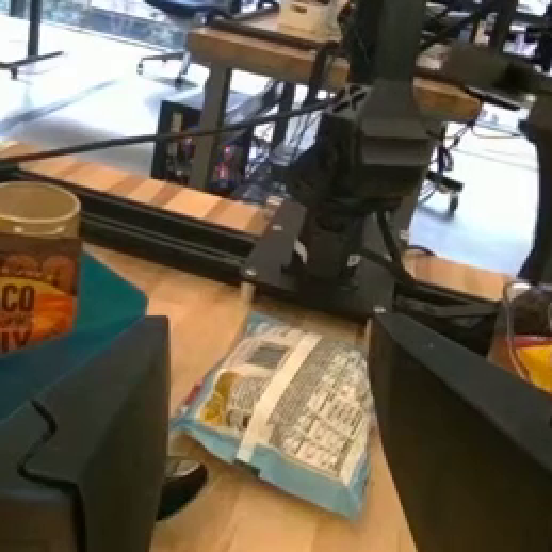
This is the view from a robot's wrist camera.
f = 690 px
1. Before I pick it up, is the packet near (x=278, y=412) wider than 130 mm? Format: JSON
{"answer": false}
